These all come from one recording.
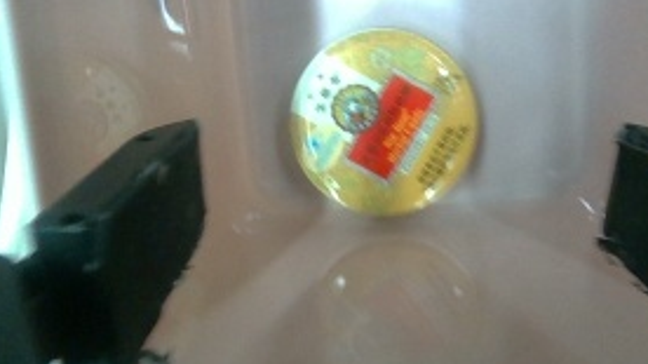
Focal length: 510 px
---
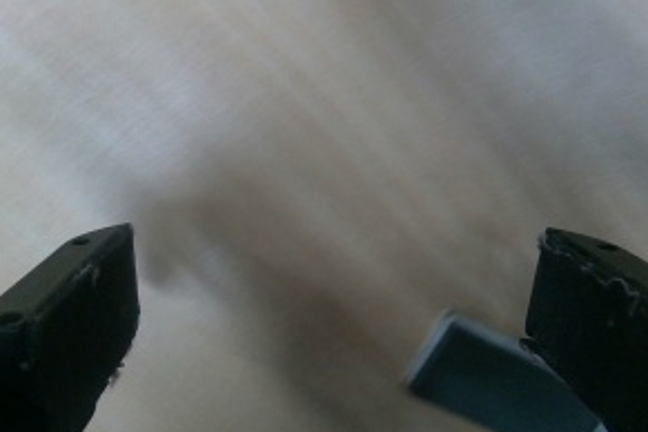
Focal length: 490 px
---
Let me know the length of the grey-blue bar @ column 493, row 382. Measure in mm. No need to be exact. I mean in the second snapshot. About 42 millimetres.
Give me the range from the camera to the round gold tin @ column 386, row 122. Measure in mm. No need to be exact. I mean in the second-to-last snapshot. It's roughly 189 millimetres from the lens.
